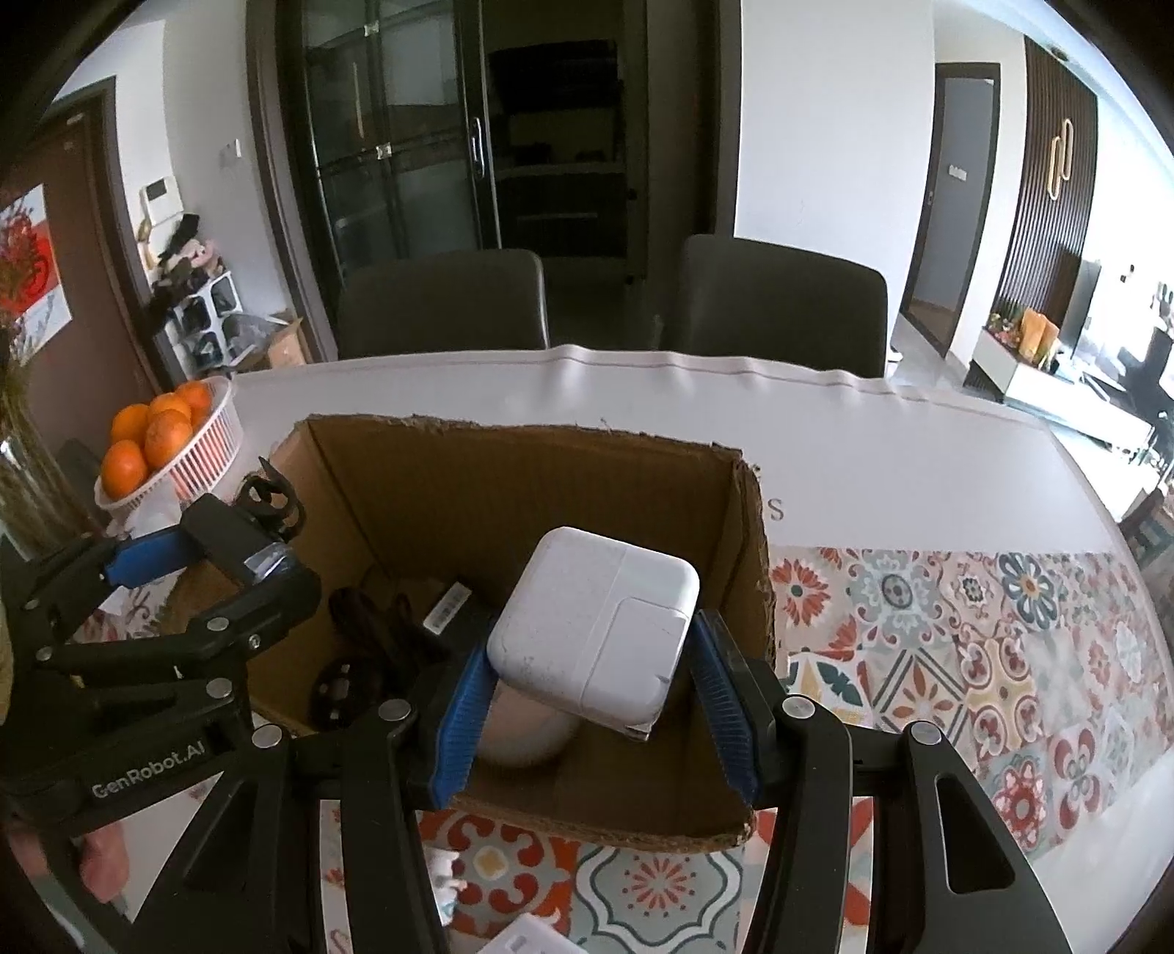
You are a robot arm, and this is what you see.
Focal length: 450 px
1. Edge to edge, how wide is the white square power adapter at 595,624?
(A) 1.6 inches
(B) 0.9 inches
(A)
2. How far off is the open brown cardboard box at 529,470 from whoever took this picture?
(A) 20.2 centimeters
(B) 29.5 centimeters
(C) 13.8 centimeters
(A)
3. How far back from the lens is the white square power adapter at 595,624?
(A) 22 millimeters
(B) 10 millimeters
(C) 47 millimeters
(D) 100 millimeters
(D)
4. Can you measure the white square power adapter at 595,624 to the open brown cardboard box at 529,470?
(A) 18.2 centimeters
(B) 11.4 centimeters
(B)
